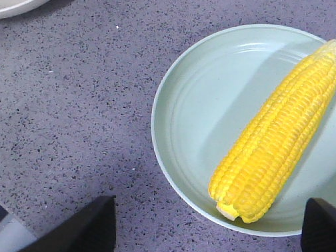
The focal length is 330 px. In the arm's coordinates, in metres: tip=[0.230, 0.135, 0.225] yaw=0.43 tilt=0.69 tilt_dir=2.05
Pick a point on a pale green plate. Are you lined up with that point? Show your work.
Pale green plate: at (198, 116)
Spot straight below the gripper: (216, 234)
Offset right in the picture ≈ -0.016 m
Offset up in the picture ≈ 0.104 m
Picture right, in the arm's axes = (cos(yaw), sin(yaw)) = (cos(0.43), sin(0.43)) = (0.909, 0.417)
Picture up, in the arm's axes = (-sin(yaw), cos(yaw)) = (-0.417, 0.909)
Move = offset right × picture right + offset up × picture up = -0.016 × (0.909, 0.417) + 0.104 × (-0.417, 0.909) = (-0.058, 0.088) m
New position = tip + move = (0.230, 0.135) + (-0.058, 0.088) = (0.172, 0.223) m
Length of the move = √((-0.058)² + 0.088²) = 0.105 m
Lined up (within 0.02 m)? 0.105 ≥ 0.02, so no
